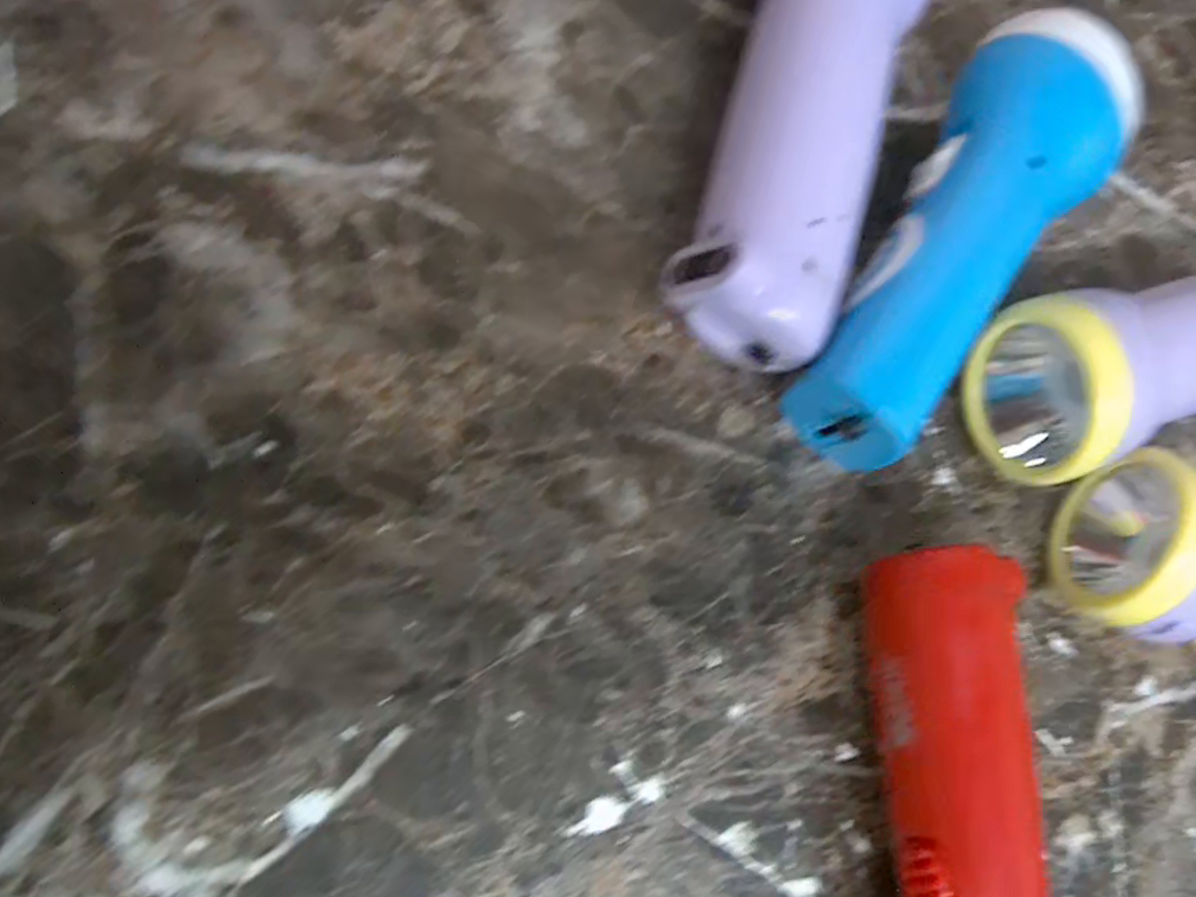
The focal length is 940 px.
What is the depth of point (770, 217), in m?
0.206
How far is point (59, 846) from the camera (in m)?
0.175
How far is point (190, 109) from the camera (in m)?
0.192
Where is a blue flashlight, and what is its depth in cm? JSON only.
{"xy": [1043, 109], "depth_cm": 23.0}
